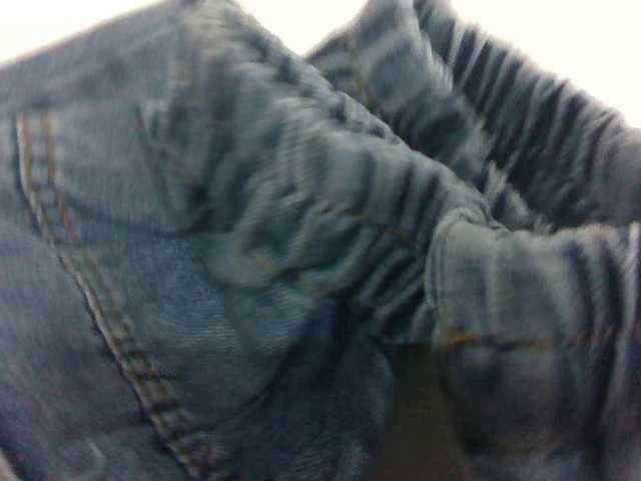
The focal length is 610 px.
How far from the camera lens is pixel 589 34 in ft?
1.458

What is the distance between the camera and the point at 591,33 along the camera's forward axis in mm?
446

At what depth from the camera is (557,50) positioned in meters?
0.427

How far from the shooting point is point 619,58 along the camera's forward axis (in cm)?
44.2

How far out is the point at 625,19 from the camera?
463 mm

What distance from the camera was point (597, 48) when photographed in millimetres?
441

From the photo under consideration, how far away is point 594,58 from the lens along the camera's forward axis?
43.5 centimetres

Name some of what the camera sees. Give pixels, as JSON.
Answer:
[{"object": "ruched waistband", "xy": [331, 211]}]
